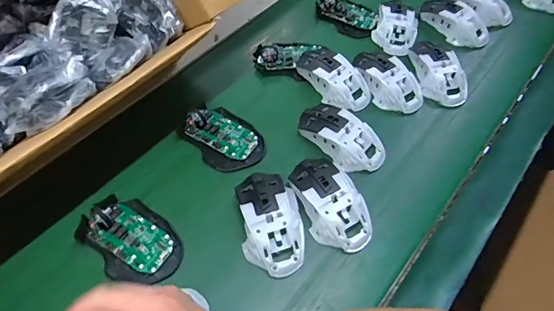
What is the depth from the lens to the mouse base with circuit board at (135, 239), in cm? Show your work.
Edges: (98, 202), (164, 279)
Actual size parallel to the image plane ≈ 10.8 cm
Size in the image = √((164 − 98)² + (279 − 202)²) = 101 px
Focal length ≈ 430 px
Depth = focal length × actual size / size in the image = 430 × 10.8 / 101 = 46.0 cm
